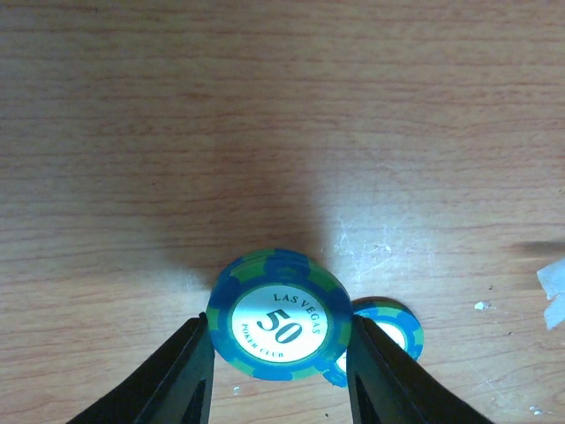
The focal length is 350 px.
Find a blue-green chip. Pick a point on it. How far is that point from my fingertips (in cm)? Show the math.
Where the fingertips would meet: at (281, 338), depth ≈ 9.5 cm
Blue-green chip: at (279, 313), depth ≈ 8.8 cm
Forward = object depth − fingertip depth = 8.8 − 9.5 = -0.7 cm
Right of the fingertips ≈ -0.1 cm
Down from the fingertips ≈ -0.9 cm
Total distance = √(forward² + right² + down²) = √((-0.7)² + (-0.1)² + (-0.9)²) = 1.1 cm
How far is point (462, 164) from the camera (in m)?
0.101
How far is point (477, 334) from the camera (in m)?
0.130
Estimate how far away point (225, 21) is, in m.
0.080
